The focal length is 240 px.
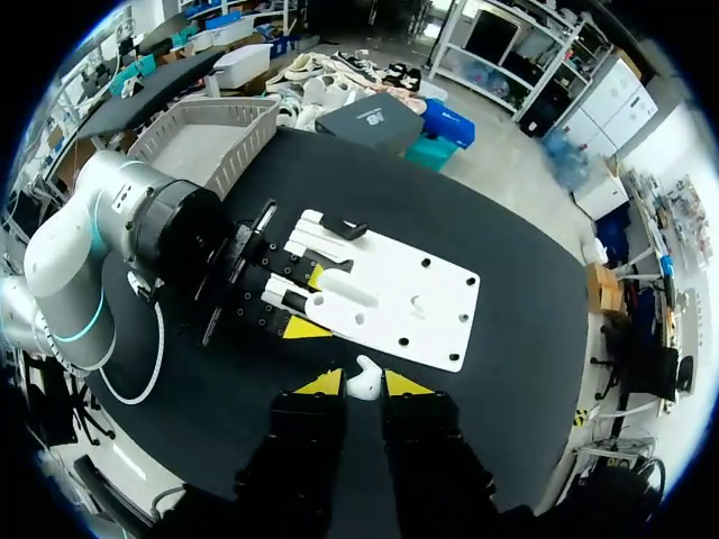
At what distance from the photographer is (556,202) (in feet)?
5.26

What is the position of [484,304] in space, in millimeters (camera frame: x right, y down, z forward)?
(196, 37, 351)

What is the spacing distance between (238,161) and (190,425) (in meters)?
0.44

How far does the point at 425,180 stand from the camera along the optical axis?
408mm

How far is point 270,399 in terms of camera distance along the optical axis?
272mm

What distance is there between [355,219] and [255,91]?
1035mm

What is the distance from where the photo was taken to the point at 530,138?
1.92 meters

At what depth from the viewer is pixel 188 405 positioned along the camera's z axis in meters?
0.24

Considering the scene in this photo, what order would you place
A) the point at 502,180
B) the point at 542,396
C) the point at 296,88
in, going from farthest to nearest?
the point at 502,180 > the point at 296,88 > the point at 542,396

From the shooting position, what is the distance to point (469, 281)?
0.34 metres

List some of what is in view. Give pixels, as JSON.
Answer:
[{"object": "small white earbud", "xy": [364, 389]}]

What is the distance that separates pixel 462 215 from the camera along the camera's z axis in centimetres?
39.6

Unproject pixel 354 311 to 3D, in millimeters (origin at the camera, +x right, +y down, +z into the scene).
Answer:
(-8, 22, 176)

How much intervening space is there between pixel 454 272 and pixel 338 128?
1.775 ft

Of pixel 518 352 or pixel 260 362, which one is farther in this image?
pixel 518 352

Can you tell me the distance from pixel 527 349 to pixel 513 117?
10.076 ft

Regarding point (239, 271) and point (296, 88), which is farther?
point (296, 88)

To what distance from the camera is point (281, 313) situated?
0.17m
